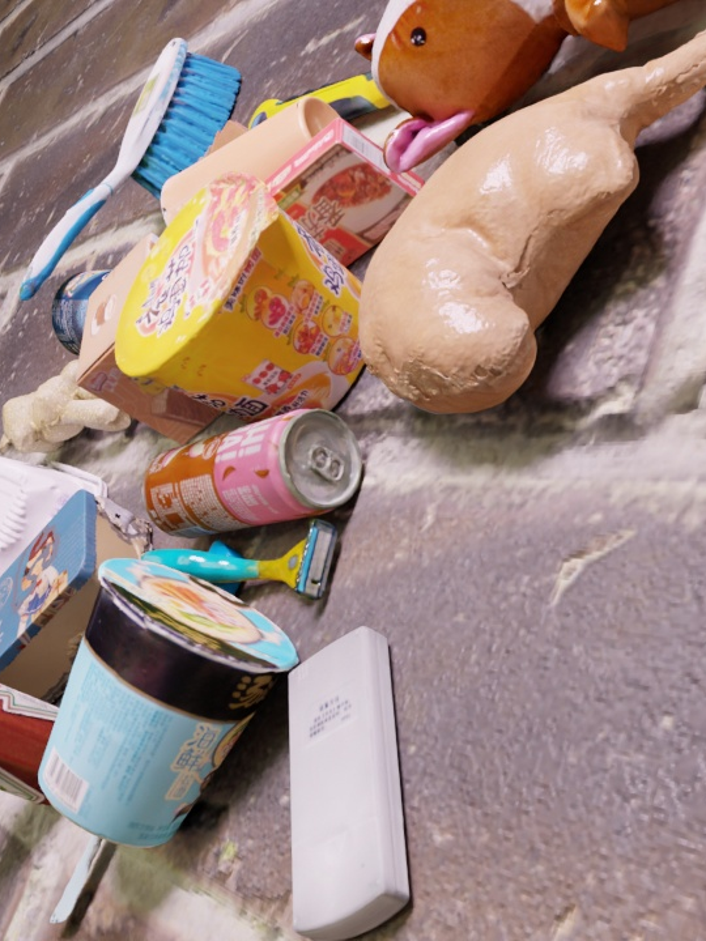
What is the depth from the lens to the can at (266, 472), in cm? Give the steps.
Opposite edges: (145, 503), (359, 449)
Physical size parallel to the image plane ≈ 12.7 cm
Apparent size = √((359 − 145)² + (503 − 449)²) = 221 px
Focal length ≈ 1200 px
Depth = focal length × physical size / apparent size = 1200 × 12.7 / 221 = 69.0 cm
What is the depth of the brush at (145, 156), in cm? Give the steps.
Opposite edges: (183, 39), (20, 300)
Physical size parallel to the image plane ≈ 26.7 cm
Apparent size = √((183 − 20)² + (300 − 39)²) = 308 px
Depth = focal length × physical size / apparent size = 1200 × 26.7 / 308 = 104.0 cm
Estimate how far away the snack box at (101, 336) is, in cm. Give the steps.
Opposite edges: (122, 258), (187, 441)
Physical size parallel to the image plane ≈ 13.4 cm
Apparent size = √((187 − 122)² + (441 − 258)²) = 194 px
Depth = focal length × physical size / apparent size = 1200 × 13.4 / 194 = 82.9 cm
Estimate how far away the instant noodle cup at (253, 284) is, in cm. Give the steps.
Opposite edges: (121, 309), (359, 309)
Physical size parallel to the image plane ≈ 14.3 cm
Apparent size = 359 − 121 = 238 px
Depth = focal length × physical size / apparent size = 1200 × 14.3 / 238 = 72.1 cm
